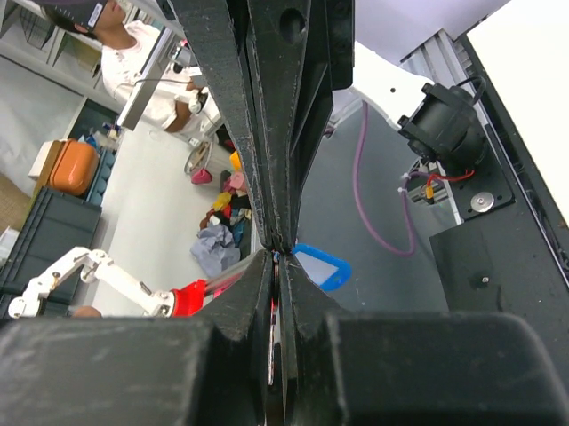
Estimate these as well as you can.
What's the z-distance of pixel (204, 233) from the camera? Measure in metres. Roughly is fine. Digits only.
2.5

What's the z-distance of pixel (92, 134) from the camera? Measure in metres. Roughly is fine. Digits only.
2.6

What's the z-distance of pixel (72, 114) from the camera? Measure in metres. Roughly is fine. Digits only.
2.6

What's the z-distance of pixel (547, 66) from the camera? Measure in metres. Roughly is fine. Digits only.
0.5

What's the z-distance of pixel (84, 138) from the camera? Measure in metres. Roughly is fine. Digits only.
2.5

how far is it pixel (321, 74) to pixel (72, 114)
Measure in metres. Roughly is fine. Digits only.
3.0

